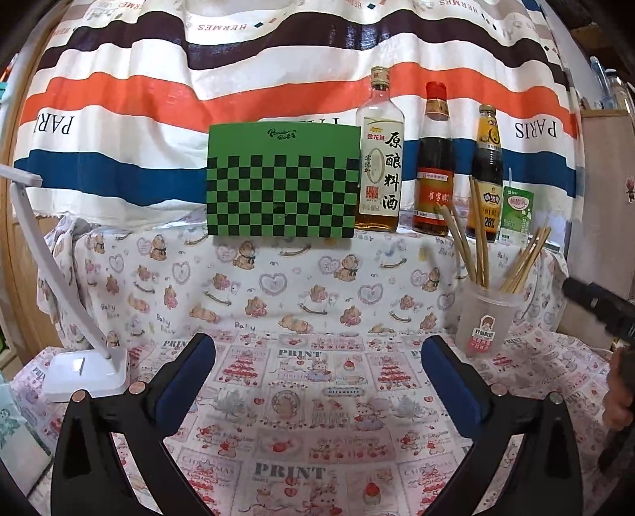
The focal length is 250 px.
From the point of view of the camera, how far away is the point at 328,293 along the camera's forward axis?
325 mm

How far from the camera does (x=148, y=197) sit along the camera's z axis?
29.6 centimetres

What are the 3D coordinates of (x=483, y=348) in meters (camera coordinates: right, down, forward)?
(0.227, 0.122, 0.263)

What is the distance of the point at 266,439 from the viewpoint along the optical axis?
0.530 ft

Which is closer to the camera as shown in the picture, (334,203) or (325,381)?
(325,381)

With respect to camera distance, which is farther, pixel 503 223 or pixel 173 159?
pixel 503 223

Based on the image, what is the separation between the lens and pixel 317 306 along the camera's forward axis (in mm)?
328

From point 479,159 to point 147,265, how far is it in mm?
547

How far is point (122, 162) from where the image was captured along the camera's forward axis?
10.24 inches

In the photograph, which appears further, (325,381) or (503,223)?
(503,223)

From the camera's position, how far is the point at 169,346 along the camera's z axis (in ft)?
0.936

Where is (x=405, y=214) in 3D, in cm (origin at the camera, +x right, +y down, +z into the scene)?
(14.4, -7.1, 37.8)

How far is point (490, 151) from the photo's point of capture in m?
0.303

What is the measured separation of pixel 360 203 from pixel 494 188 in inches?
9.22

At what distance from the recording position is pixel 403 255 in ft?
1.048

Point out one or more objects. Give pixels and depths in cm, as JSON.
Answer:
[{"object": "printed tablecloth", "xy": [310, 397], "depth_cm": 21.7}, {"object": "hanging cloth backdrop", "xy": [158, 98], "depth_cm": 23.6}]

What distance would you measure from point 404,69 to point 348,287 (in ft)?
1.190

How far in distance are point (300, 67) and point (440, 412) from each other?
1.548 ft
